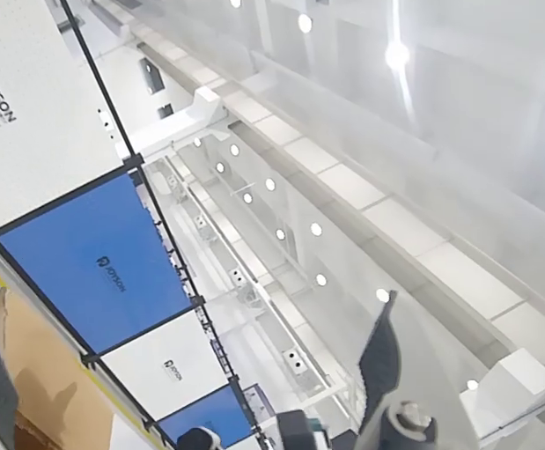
Input: camera-to-pixel (x=267, y=105) minus camera-to-pixel (x=528, y=322)?
Options: 2.8 m | 1.4 m
Output: 2.8 m
Input: How far apart are pixel (x=528, y=322) and pixel (x=267, y=105) in real space, point to point?
Options: 2.8 m | 5.4 m
Output: 5.4 m
Input: How far away does pixel (x=506, y=247) sit from the point where this was shot?
Options: 6.0 m | 3.3 m
Output: 6.0 m
Input: Does pixel (x=62, y=139) or pixel (x=285, y=123) sit farther from the camera?
Options: pixel (x=285, y=123) | pixel (x=62, y=139)
Output: pixel (x=285, y=123)
Input: Give the depth of pixel (x=47, y=189) relative to the camera.
Options: 2.4 m | 1.3 m
Output: 2.4 m
